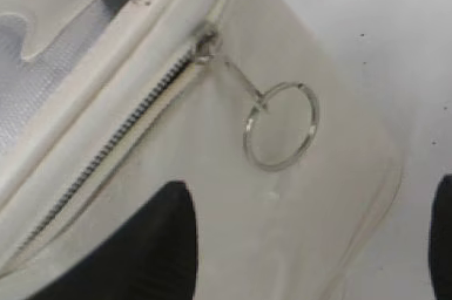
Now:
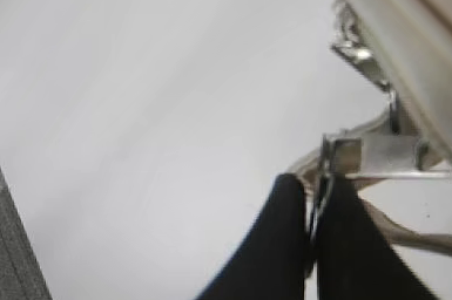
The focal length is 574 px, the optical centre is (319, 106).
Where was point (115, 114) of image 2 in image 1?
out of view
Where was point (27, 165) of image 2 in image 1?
out of view
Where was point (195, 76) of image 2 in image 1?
out of view
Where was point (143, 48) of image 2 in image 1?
out of view
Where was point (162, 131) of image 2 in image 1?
out of view
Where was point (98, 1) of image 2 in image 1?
out of view
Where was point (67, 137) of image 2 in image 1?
out of view
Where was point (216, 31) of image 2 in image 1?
out of view
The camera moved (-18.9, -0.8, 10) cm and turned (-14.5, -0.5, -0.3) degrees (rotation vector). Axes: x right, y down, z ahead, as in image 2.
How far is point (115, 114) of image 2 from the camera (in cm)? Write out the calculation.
In image 1: out of view, so can't triangulate
Estimated depth ≈ 26.2 cm
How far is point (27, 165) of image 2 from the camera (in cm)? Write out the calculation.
In image 1: out of view, so can't triangulate
Estimated depth ≈ 28.1 cm
